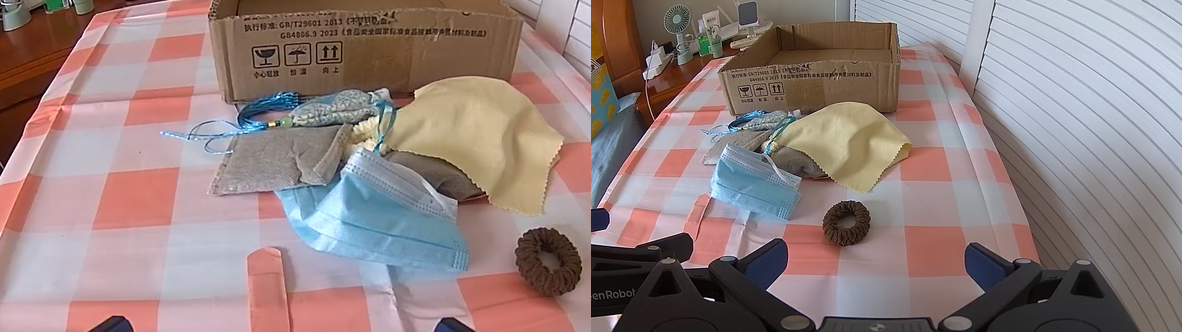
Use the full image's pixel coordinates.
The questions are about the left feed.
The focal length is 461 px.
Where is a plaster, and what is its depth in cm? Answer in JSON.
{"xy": [268, 307], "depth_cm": 23.6}
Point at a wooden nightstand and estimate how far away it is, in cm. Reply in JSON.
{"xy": [25, 52], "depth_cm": 61.6}
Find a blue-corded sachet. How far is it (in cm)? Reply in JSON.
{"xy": [327, 111], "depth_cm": 30.9}
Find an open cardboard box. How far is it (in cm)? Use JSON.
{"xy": [364, 58], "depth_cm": 34.0}
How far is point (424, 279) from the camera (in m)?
0.245
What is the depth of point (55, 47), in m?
0.617
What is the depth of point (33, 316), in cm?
23.6
